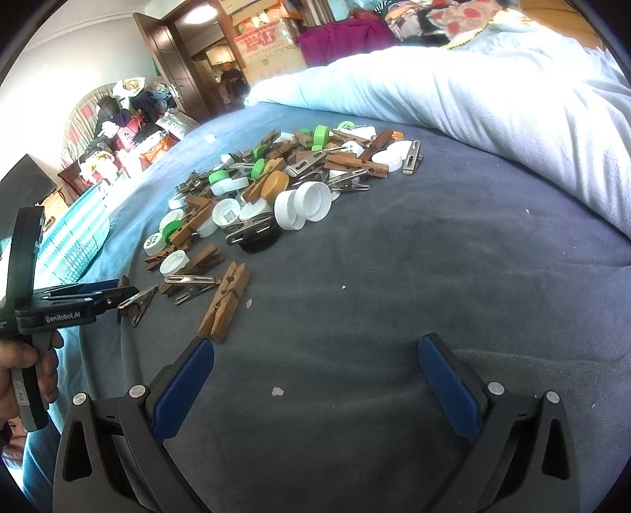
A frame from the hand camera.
Of the two, the surface at (299, 415) and the surface at (388, 178), which is closest to the camera?
Answer: The closer one is the surface at (299, 415).
Which lies at the greater depth: the surface at (108, 257) or the surface at (195, 118)?
Answer: The surface at (195, 118) is further away.
I want to know how far the surface at (442, 148) is from the camera. Report lengths in inches. Round it.
Answer: That's 9 in.
Give me the range from the camera to the surface at (202, 145). Report lengths in inches. Round it.
Answer: 25 in.
